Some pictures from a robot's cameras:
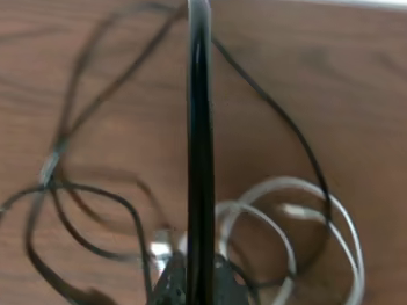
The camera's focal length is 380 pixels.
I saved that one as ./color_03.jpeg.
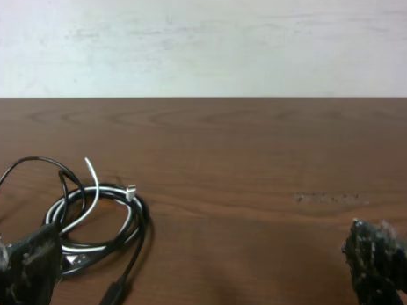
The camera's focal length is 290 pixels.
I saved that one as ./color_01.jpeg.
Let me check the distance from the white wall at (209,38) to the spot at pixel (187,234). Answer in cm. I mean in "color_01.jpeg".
38.5
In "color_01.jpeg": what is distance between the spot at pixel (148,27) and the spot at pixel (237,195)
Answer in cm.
38.7
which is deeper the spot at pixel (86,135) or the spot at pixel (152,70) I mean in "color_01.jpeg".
spot at pixel (152,70)
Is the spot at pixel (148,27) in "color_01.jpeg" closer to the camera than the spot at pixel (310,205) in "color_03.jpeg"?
No.
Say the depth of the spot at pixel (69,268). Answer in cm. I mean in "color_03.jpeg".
28.5
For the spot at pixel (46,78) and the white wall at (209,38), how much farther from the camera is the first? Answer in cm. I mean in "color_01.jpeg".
12.6
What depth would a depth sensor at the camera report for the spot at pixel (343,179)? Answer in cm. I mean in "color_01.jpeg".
36.0
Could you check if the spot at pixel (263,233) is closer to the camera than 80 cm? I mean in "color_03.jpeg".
Yes.
